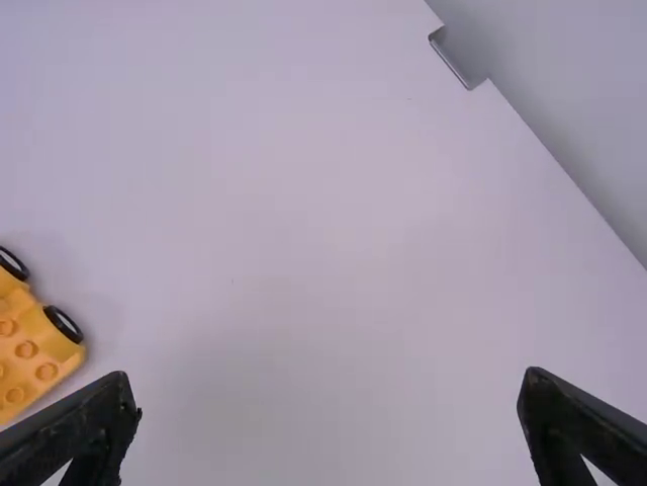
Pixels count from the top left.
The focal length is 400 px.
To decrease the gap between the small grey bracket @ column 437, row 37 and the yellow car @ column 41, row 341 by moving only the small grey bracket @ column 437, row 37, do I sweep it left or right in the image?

left

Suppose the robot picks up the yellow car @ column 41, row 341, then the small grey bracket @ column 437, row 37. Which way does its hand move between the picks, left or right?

right

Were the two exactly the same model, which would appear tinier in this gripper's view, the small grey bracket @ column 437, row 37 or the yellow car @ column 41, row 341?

the small grey bracket

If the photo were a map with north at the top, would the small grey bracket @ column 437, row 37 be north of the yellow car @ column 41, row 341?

yes

